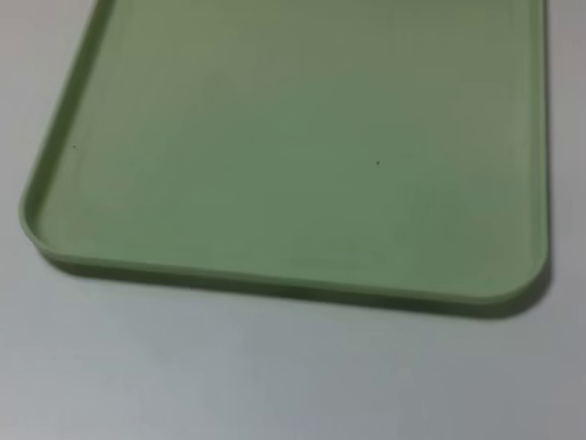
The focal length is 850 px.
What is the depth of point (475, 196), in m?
0.444
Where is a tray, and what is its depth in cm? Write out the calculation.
Position in the image: (296, 122)
Edge pixels: (46, 141), (547, 141)
Size in the image = 547 - 46 = 501 px
Physical size ~ 27.0 cm
Distance from the camera = focal length * physical size / size in the image = 850 * 27.0 / 501 = 45.8 cm
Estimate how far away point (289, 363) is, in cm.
39.7
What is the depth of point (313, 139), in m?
0.468
